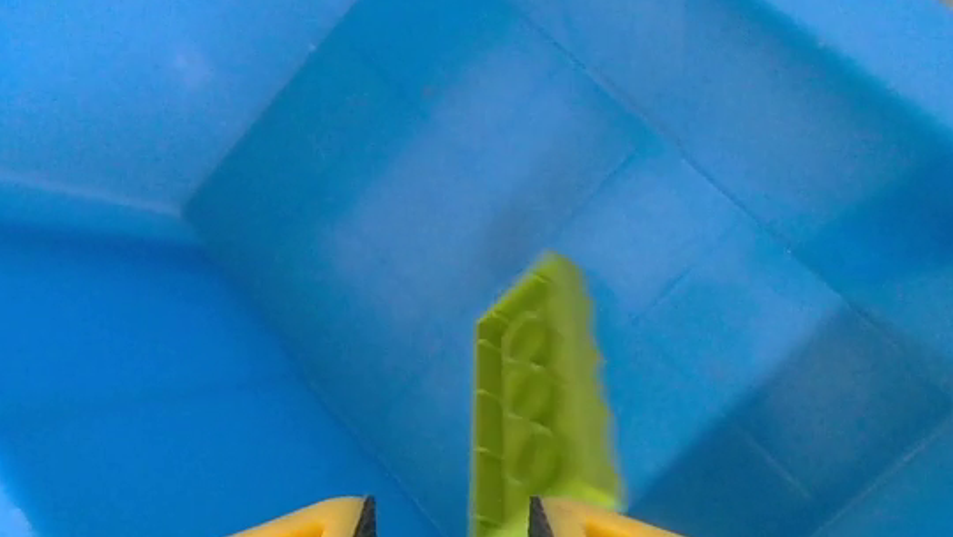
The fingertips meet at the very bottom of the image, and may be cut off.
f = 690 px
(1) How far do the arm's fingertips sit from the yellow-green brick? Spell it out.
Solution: five centimetres
